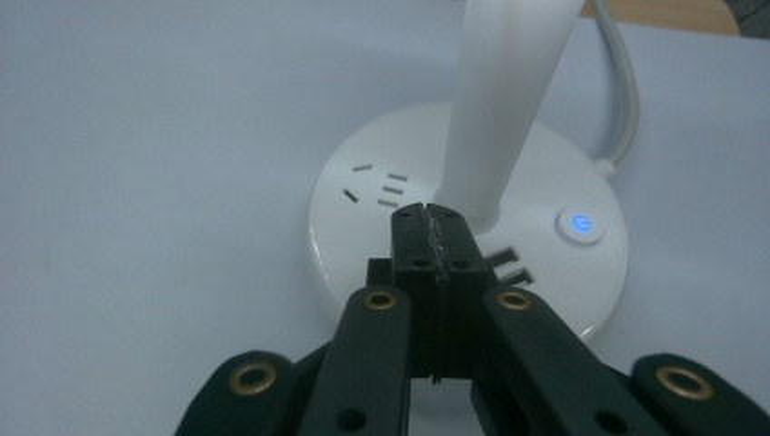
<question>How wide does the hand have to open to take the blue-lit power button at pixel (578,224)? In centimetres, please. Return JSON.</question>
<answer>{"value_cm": 1.6}</answer>
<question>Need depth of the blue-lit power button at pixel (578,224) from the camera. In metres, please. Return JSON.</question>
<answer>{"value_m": 0.141}</answer>
